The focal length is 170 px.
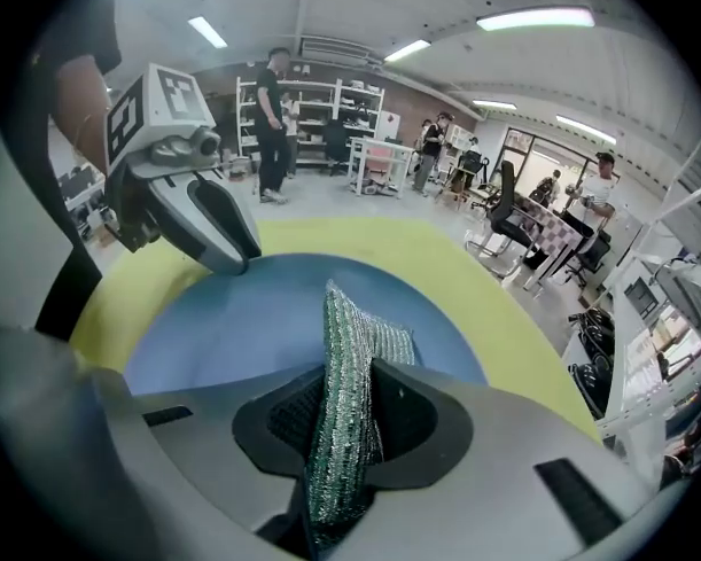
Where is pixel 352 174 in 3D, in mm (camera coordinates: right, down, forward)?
(36, -1972, 2929)

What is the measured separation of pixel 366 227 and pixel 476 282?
0.19 meters

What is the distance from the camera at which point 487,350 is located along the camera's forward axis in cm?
14.2

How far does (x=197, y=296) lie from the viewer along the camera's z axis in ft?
0.38

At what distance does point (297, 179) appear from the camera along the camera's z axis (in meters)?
2.86

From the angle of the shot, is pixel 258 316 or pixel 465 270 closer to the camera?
pixel 258 316

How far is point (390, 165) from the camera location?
2.82m

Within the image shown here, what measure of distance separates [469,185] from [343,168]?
2.77 m

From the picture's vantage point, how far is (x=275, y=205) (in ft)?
6.69

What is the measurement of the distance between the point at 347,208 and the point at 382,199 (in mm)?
780

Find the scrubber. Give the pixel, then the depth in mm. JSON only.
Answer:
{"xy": [344, 328], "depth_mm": 105}

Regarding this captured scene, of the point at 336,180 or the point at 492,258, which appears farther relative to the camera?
the point at 336,180

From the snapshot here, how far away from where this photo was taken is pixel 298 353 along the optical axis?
13.0 cm

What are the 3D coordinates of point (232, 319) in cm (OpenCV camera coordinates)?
(-10.1, 3.4, 13.0)

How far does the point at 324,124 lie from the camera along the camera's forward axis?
2.94 metres

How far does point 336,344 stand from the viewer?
0.328ft

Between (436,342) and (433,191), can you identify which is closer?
(436,342)

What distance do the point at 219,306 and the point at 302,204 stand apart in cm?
229.0
